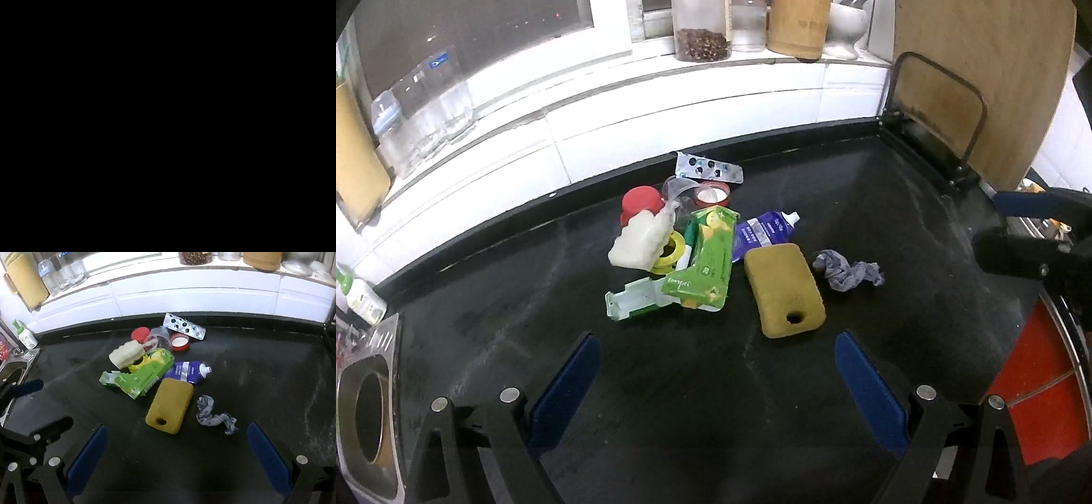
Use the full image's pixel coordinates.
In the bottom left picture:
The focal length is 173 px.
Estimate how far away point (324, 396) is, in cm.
29.4
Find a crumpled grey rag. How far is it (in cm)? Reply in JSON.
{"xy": [209, 420], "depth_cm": 28.7}
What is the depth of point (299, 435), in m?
0.264
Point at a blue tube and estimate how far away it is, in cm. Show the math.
Pixel: (190, 371)
Edges: (171, 367), (206, 375)
Size in the image = √((206 - 171)² + (375 - 367)²) = 36 px
Real size ≈ 8.1 cm
Distance from the camera = focal length × real size / size in the image = 173 × 8.1 / 36 = 38.9 cm
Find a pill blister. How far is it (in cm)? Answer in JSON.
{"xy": [184, 326], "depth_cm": 42.5}
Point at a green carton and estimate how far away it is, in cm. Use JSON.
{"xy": [144, 375], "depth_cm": 34.7}
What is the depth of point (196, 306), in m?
0.437
